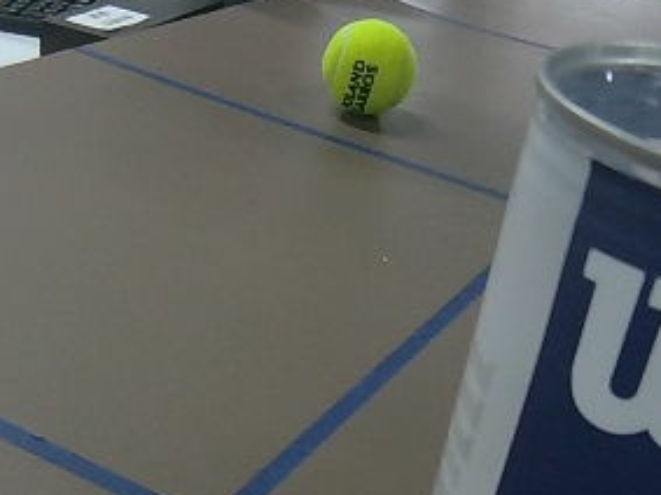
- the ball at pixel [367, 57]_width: 68 mm
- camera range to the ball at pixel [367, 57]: 772 mm
